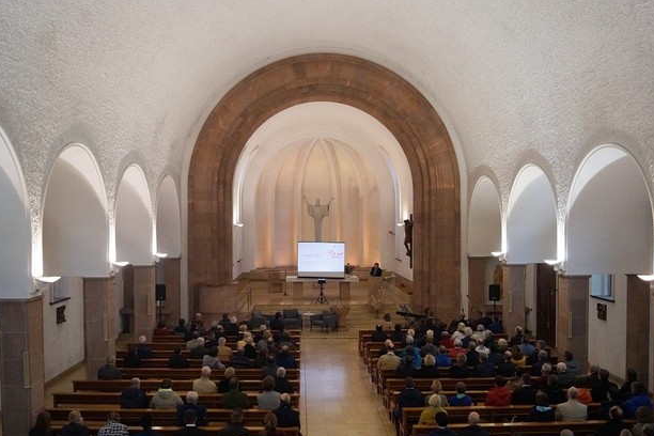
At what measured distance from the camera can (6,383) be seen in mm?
8681

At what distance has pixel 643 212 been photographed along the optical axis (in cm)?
1195

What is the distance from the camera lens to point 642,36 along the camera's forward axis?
7.98 m

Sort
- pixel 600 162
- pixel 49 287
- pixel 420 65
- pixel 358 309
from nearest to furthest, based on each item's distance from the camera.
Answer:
1. pixel 600 162
2. pixel 49 287
3. pixel 420 65
4. pixel 358 309

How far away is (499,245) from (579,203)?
6686mm

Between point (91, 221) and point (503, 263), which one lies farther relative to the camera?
point (503, 263)

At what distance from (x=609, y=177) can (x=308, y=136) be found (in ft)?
56.4

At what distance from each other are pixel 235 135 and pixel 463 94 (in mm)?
6518

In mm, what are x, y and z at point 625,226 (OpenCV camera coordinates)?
(5287, 142, 11861)

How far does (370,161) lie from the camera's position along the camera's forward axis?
28.1 m

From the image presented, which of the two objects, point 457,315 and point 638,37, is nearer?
point 638,37

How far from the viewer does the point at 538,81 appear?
11.5 metres

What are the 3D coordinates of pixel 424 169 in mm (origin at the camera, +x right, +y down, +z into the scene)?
(2793, -1390, 19060)

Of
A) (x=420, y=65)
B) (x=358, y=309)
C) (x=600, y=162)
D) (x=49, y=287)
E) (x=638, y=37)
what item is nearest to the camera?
(x=638, y=37)

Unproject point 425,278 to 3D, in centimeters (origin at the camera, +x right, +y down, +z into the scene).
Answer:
(284, 174, 1915)

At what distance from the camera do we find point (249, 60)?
17.3 m

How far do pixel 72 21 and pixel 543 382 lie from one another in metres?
8.28

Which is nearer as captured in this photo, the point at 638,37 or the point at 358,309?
the point at 638,37

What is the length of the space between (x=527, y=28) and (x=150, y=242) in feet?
29.7

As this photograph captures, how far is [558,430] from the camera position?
8455mm

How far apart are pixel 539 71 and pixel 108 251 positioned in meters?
8.07

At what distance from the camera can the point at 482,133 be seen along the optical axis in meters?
16.0

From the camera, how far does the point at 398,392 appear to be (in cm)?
1050
